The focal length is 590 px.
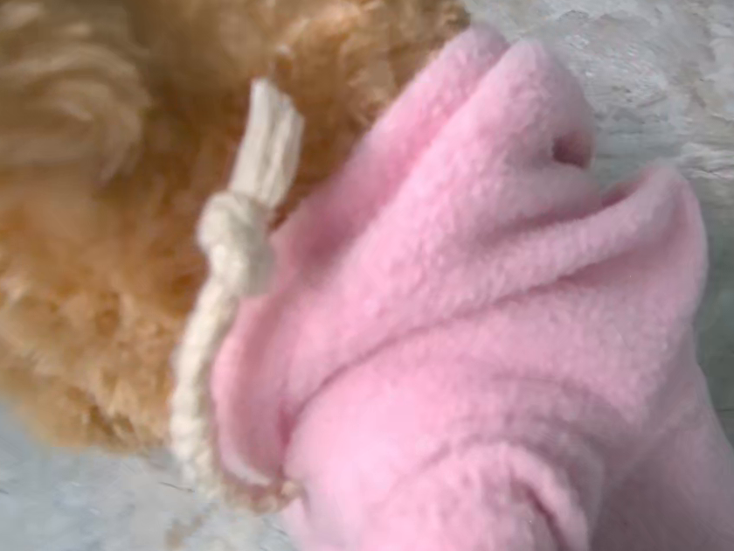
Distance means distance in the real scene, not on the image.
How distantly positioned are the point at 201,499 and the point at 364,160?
0.224 m

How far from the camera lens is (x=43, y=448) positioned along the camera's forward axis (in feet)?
1.017

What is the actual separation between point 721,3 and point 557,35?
0.364ft

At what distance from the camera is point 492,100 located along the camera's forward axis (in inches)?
3.38

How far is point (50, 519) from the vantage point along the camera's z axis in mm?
292

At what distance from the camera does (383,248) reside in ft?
0.287

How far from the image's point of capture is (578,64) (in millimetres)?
349

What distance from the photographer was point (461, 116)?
8.6cm

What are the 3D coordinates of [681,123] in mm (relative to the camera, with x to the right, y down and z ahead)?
(180, -81, 308)

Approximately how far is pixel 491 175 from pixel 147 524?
9.74 inches

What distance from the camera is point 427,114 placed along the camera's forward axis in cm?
8.8

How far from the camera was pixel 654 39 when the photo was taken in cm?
34.4

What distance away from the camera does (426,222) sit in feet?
0.281

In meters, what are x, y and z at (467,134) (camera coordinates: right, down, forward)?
(0.015, -0.020, 0.085)

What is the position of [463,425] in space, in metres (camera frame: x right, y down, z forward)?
(0.014, 0.019, 0.082)

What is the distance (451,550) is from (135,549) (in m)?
0.235
